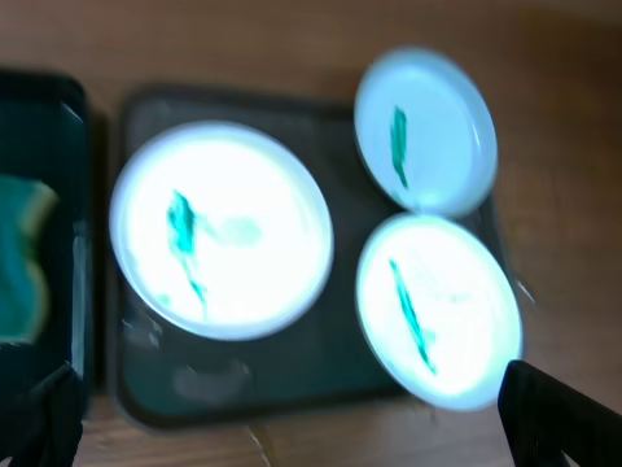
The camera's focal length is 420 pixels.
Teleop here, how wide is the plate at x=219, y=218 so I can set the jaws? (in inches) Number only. 7.4
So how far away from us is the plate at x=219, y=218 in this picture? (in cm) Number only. 37.1
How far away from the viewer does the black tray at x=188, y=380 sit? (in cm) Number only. 32.7
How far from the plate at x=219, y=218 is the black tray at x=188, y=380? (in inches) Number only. 5.4
